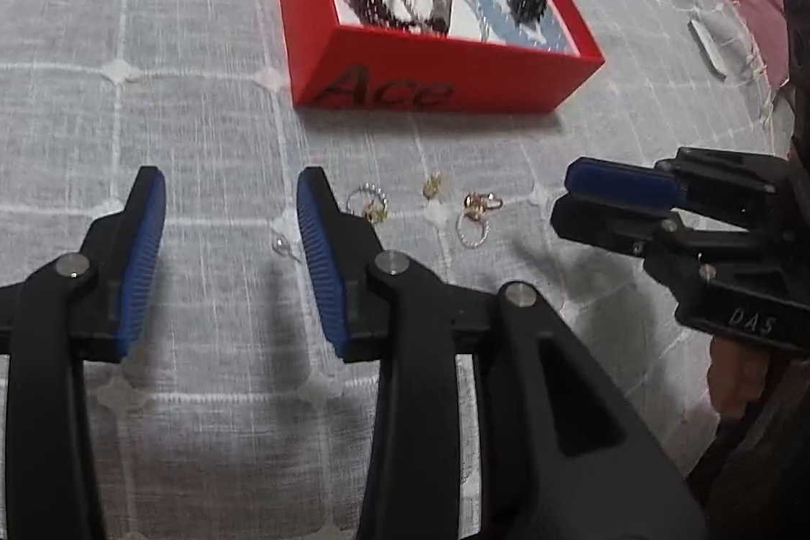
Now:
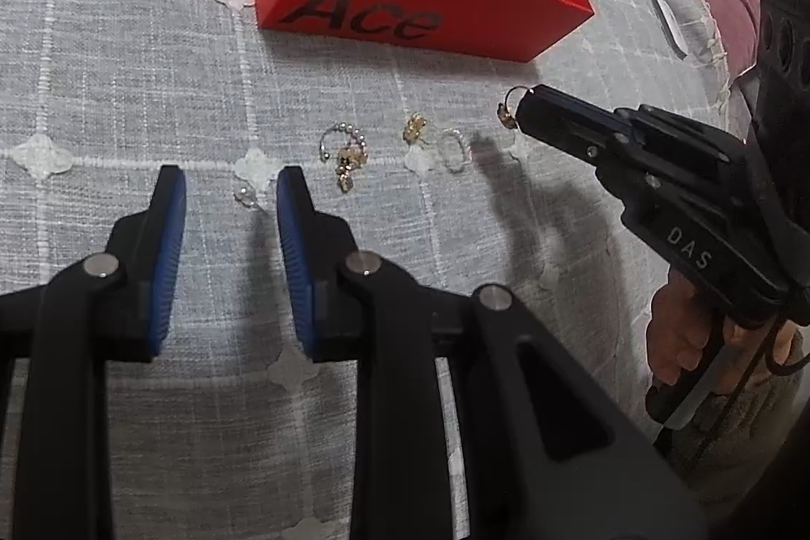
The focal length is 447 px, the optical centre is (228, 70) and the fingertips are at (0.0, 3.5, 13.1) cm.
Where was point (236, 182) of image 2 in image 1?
[274, 236]
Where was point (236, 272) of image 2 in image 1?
[272, 309]
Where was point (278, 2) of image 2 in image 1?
[307, 85]
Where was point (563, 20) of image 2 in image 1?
[578, 72]
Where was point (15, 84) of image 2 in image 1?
[92, 159]
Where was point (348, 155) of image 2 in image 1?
[372, 210]
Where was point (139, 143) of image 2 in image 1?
[194, 205]
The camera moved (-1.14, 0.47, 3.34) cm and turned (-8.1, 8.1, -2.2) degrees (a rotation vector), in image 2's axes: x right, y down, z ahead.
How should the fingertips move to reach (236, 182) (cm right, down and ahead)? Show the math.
In image 1: (274, 236)
Lens distortion: small
With the camera's turn undone = (274, 236) rotated by (8.1, -8.1, 2.2) degrees = (205, 167)
Parallax in x = 205 - 236 = -31 px
Pixels from centre = 205 - 228 = -23 px
Depth = (focal length * move right - pixels from centre * move ahead) / parallax = (447 * (-1.14) - (-23) * 3.34) / (-31) = (-509.58 - (-76.82)) / (-31) = -432.76 / (-31) = 14.0 cm
Right of the camera = (x - centre x) * depth / focal length = (236 - 228) * 14.0 / 447 = 0.3 cm
Down from the camera = (y - centre y) * depth / focal length = (182 - 70) * 14.0 / 447 = 3.5 cm
Offset = (right, down, depth) - fingertips = (0.3, 3.5, 14.0) - (0.0, 3.5, 13.1) = (0.3, 0.0, 0.9) cm
Would the fingertips close on that exact spot? maybe
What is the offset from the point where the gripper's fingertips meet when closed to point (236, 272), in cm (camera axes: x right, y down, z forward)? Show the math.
In image 1: (272, 309)
Lens distortion: too large to triangulate
Depth: about 13.0 cm
Right of the camera: about 0.2 cm
Down from the camera: about 6.3 cm
Offset = (right, down, depth) - fingertips = (0.2, 6.3, 13.0) - (0.0, 3.5, 13.1) = (0.2, 2.8, -0.1) cm
Would the fingertips close on that exact spot? no
